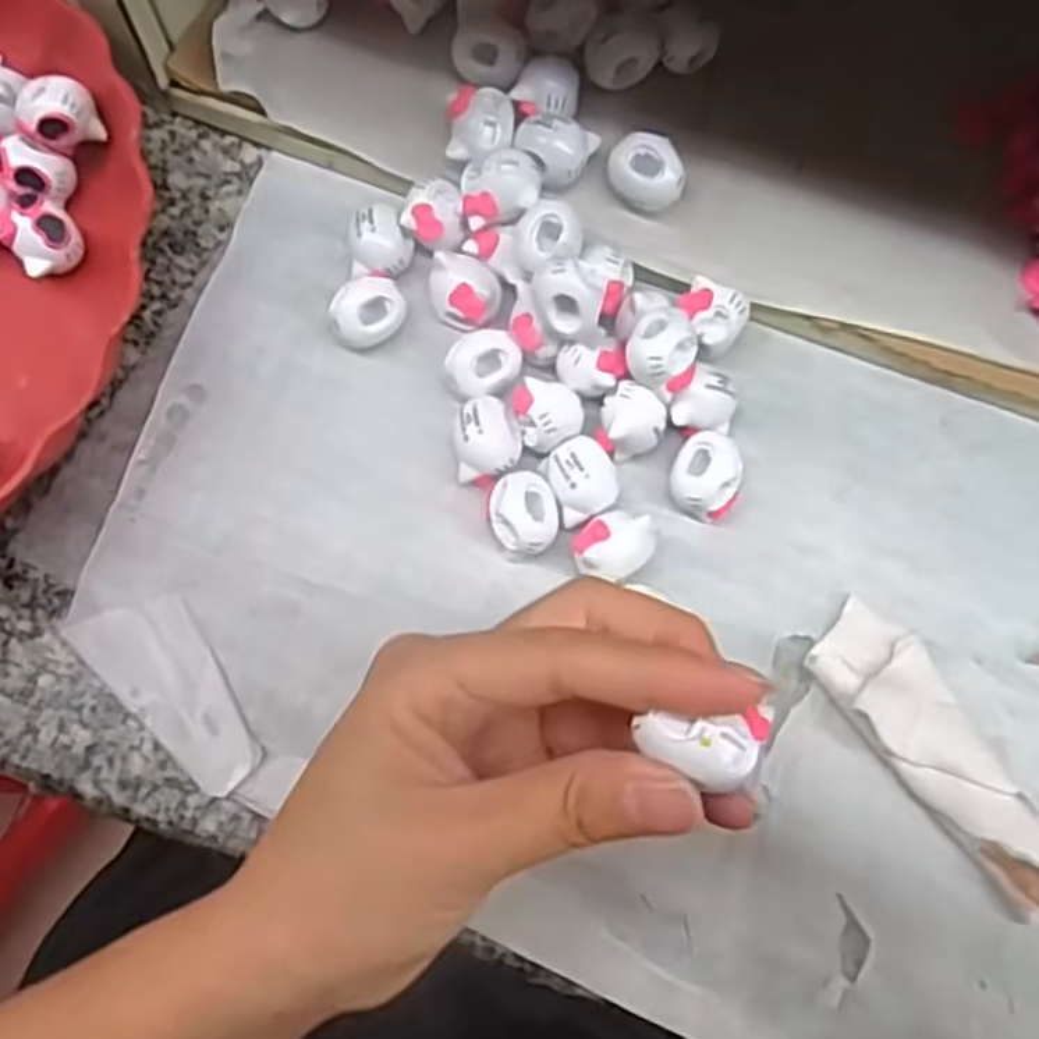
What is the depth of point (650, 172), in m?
0.313
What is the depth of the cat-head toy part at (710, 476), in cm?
30.7
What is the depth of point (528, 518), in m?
0.293
